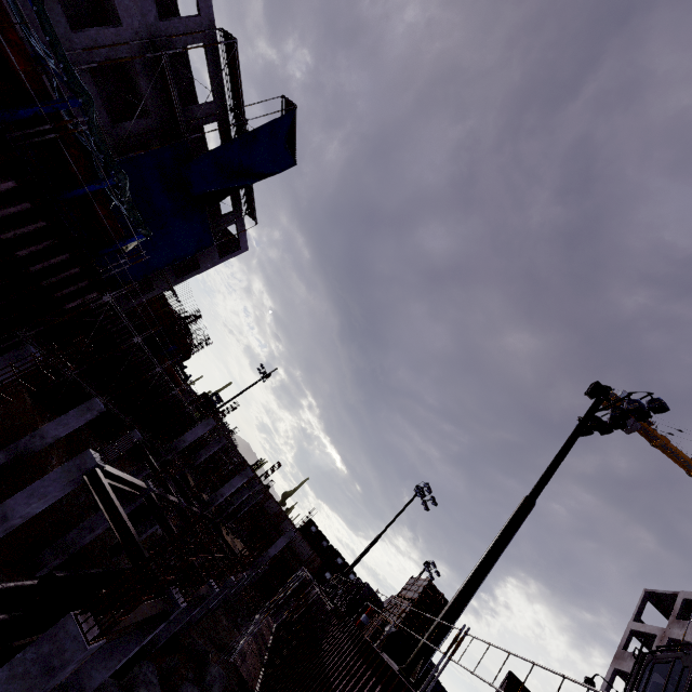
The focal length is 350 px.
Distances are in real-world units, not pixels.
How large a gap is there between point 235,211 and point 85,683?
2753 centimetres

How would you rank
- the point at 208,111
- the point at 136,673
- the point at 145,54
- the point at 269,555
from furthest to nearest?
the point at 269,555 → the point at 208,111 → the point at 145,54 → the point at 136,673

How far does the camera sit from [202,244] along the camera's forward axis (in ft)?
84.9

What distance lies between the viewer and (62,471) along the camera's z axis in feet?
34.9

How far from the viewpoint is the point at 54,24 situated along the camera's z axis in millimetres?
14680

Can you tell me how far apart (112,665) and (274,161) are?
26731 mm

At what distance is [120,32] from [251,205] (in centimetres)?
1216

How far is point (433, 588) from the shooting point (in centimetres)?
1165

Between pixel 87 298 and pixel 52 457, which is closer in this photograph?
pixel 87 298

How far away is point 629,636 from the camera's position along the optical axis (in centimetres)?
3309

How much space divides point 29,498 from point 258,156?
22.2 meters

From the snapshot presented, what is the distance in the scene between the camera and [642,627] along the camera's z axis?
3256 cm

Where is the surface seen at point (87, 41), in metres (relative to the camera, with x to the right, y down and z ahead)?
(-11.74, -13.80, 15.69)

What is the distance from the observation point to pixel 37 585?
31.7 feet

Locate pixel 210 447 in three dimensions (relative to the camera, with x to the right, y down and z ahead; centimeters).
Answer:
(-1202, 895, 3064)

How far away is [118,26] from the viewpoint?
16.1 m

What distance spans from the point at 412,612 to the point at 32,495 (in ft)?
40.0

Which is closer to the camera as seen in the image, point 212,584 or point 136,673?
point 136,673

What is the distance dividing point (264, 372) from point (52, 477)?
35.9 meters

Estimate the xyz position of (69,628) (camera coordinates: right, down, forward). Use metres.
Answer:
(-4.15, 4.25, 5.20)

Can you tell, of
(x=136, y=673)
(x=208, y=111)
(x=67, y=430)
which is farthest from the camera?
(x=208, y=111)

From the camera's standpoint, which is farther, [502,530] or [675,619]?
[675,619]

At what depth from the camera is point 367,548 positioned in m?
27.7
